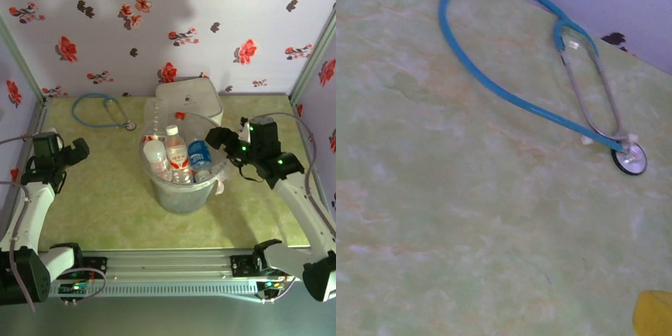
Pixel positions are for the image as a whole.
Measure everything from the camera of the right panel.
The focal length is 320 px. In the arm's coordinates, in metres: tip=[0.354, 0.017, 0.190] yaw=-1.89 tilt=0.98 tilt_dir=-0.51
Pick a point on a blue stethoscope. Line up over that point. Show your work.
Blue stethoscope: at (629, 159)
Going straight down, the gripper lands at: (408, 316)
Offset right in the image ~ 0.230 m
Offset up in the image ~ 0.172 m
Image right, in the arm's axes = (cos(yaw), sin(yaw)) = (cos(-1.89), sin(-1.89)) = (-0.314, -0.949)
Image up, in the arm's axes = (-sin(yaw), cos(yaw)) = (0.949, -0.314)
Move = offset right * image right + offset up * image up = 0.230 * (-0.314, -0.949) + 0.172 * (0.949, -0.314) = (0.091, -0.272) m
New position = tip + move = (0.354, 0.017) + (0.091, -0.272) = (0.445, -0.255) m
Length of the move = sqrt(0.091**2 + (-0.272)**2) = 0.287 m
Lined up already (within 0.02 m)? 0.287 >= 0.02, so no
